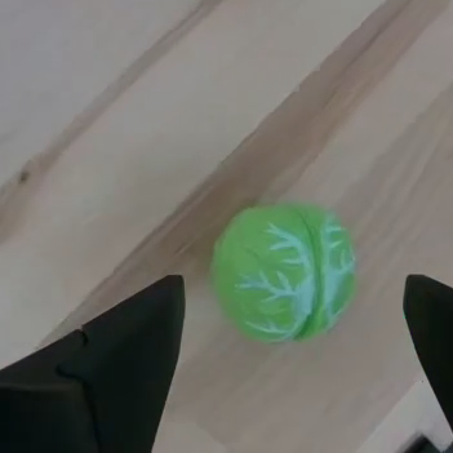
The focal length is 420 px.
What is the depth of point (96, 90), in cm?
14.7
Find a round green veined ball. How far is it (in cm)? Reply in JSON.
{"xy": [281, 257], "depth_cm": 13.2}
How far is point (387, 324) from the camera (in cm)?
19.4
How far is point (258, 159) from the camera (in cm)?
16.7
